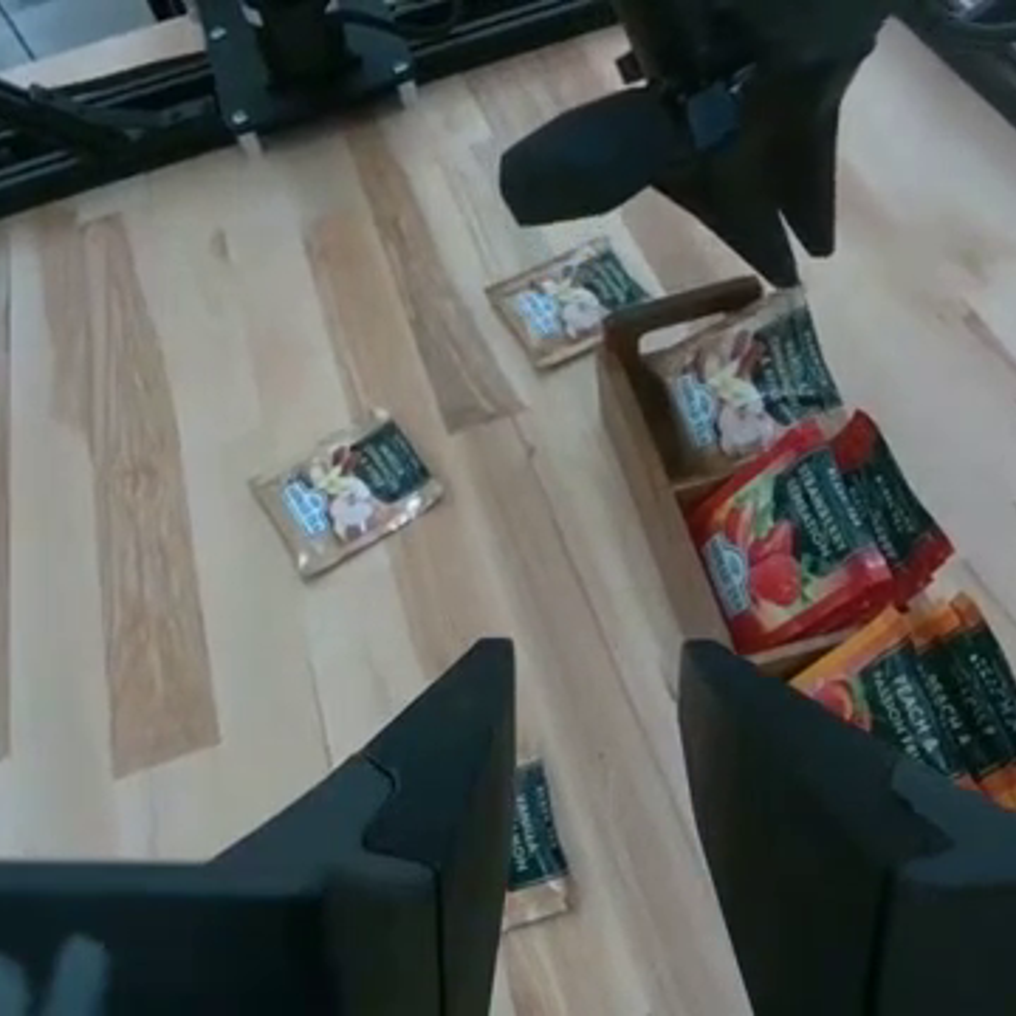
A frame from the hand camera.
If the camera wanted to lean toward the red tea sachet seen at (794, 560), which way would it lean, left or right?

Right.

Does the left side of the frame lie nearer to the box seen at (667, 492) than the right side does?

No.

